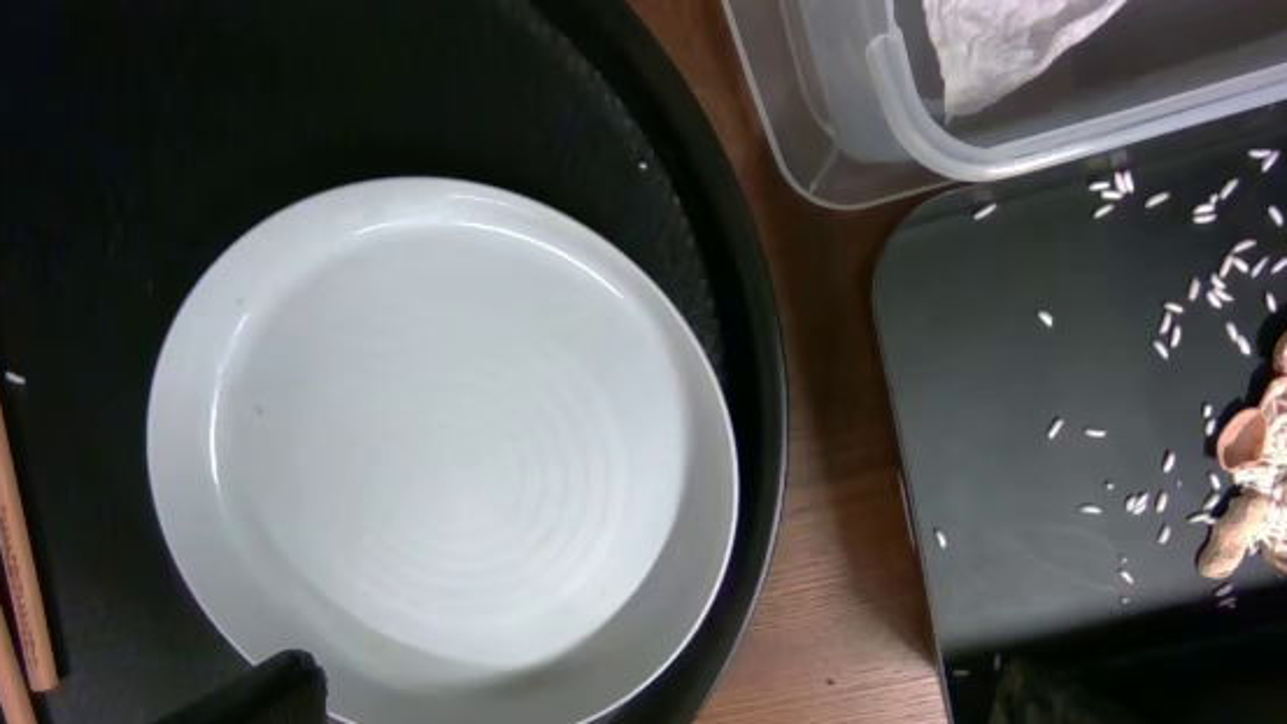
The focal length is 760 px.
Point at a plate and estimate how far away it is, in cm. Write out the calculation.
Location: (445, 469)
Opposite edges: (191, 292), (695, 628)
Span in pixels = sqrt((695 - 191)^2 + (628 - 292)^2) = 606 px
True span ≈ 18.5 cm
Depth = focal length * true span / span in pixels = 760 * 18.5 / 606 = 23.2 cm
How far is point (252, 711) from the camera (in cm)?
7.9
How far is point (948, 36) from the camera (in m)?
0.21
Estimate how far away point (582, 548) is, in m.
0.26
